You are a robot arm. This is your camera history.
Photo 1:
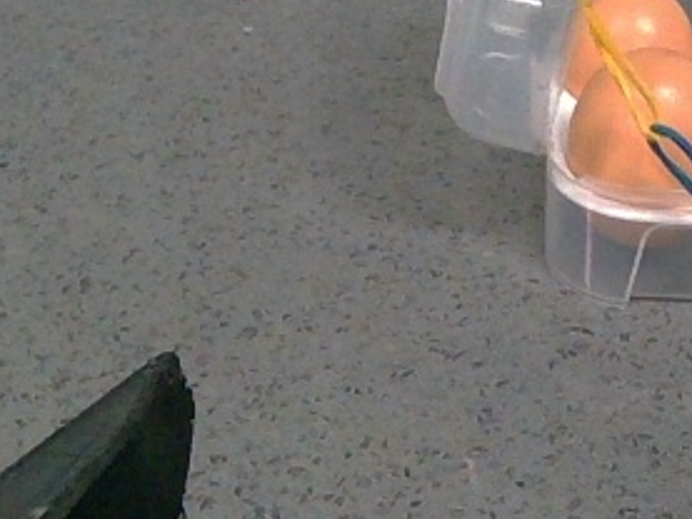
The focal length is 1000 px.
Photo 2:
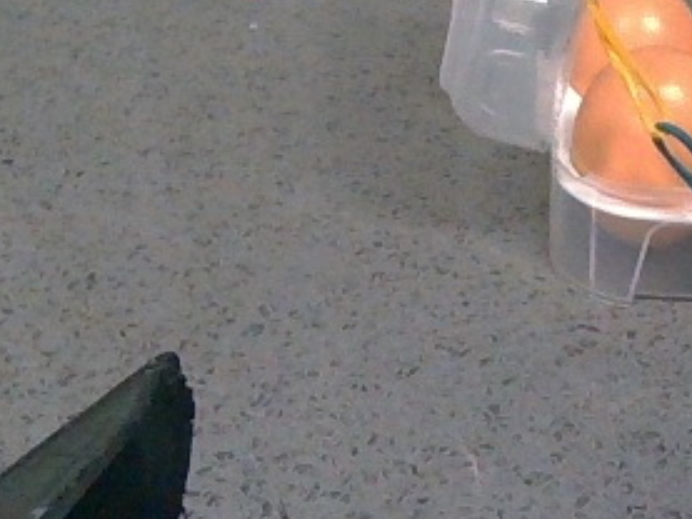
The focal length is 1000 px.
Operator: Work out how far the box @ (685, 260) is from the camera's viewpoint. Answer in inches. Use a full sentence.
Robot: From the lens, the box @ (685, 260) is about 9.8 inches away.
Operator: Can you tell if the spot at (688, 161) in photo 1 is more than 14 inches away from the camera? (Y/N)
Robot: N
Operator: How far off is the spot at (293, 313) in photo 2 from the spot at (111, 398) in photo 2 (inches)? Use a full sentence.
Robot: The spot at (111, 398) in photo 2 and the spot at (293, 313) in photo 2 are 6.6 inches apart.
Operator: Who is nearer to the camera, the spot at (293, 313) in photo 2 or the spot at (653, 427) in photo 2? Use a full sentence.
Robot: Between the spot at (293, 313) in photo 2 and the spot at (653, 427) in photo 2, the one more in the foreground is the spot at (653, 427) in photo 2.
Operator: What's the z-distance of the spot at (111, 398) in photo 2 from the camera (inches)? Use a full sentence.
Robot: Relative to the camera, the spot at (111, 398) in photo 2 sits at a depth of 3.8 inches.
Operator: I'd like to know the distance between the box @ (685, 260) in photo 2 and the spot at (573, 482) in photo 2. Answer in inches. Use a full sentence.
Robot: From the box @ (685, 260) in photo 2 to the spot at (573, 482) in photo 2 it is 2.8 inches.
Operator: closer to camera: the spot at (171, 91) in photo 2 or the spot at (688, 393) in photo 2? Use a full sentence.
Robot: The nearer to the camera, of the spot at (171, 91) in photo 2 and the spot at (688, 393) in photo 2, is the spot at (688, 393) in photo 2.
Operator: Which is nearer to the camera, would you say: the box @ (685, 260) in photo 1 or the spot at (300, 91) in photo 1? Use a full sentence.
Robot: Of the box @ (685, 260) in photo 1 and the spot at (300, 91) in photo 1, the camera is closer to the box @ (685, 260) in photo 1.
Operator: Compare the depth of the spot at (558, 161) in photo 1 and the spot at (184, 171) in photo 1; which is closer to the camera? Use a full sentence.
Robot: Between the spot at (558, 161) in photo 1 and the spot at (184, 171) in photo 1, the lens is nearest to the spot at (558, 161) in photo 1.
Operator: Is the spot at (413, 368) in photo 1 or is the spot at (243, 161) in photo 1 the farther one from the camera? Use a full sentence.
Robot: Measured from the camera, the farther of the spot at (413, 368) in photo 1 and the spot at (243, 161) in photo 1 is the spot at (243, 161) in photo 1.
